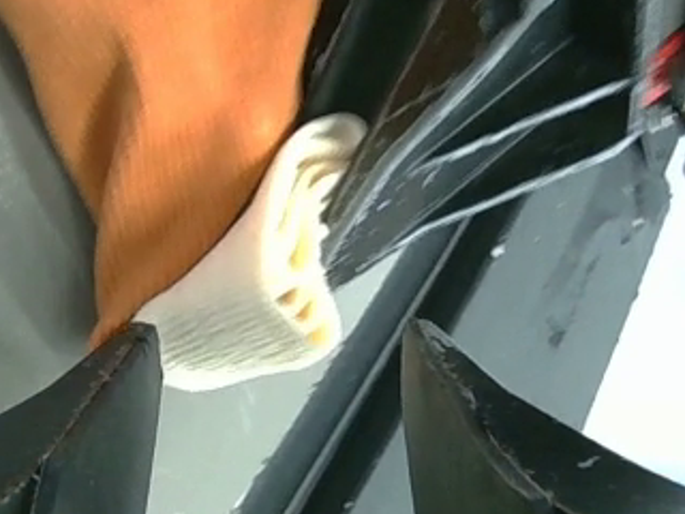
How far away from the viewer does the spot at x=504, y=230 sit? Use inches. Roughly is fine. 12 in
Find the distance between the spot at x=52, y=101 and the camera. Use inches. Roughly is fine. 6 in
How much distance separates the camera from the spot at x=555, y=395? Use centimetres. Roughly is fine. 35 cm
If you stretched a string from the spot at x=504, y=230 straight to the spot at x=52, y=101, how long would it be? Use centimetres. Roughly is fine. 20 cm
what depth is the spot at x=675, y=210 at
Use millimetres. 465 mm
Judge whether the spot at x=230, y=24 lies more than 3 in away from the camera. yes
